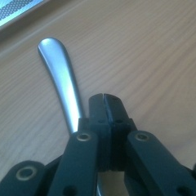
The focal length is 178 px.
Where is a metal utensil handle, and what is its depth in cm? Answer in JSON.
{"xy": [61, 77], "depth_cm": 11.8}
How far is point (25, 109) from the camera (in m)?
0.114
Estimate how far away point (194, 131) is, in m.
0.115
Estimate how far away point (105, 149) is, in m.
0.077
